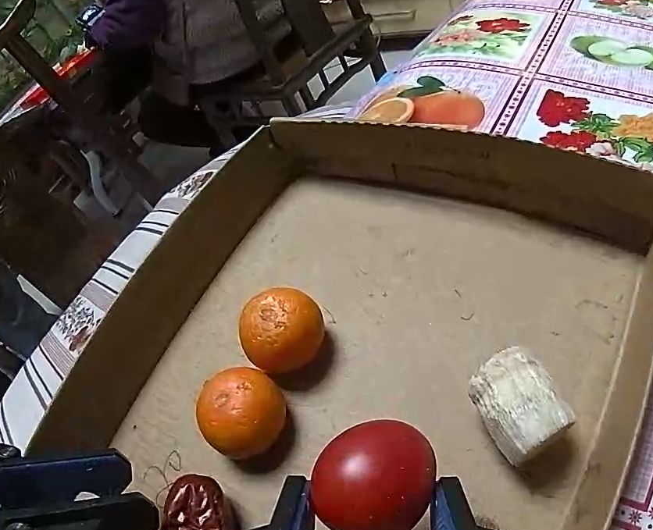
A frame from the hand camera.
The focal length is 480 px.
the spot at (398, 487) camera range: 3.9 in
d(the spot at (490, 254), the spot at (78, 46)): 81.2 in
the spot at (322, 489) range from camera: 4.1 in
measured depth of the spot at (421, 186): 9.3 in
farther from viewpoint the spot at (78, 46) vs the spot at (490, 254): The spot at (78, 46)
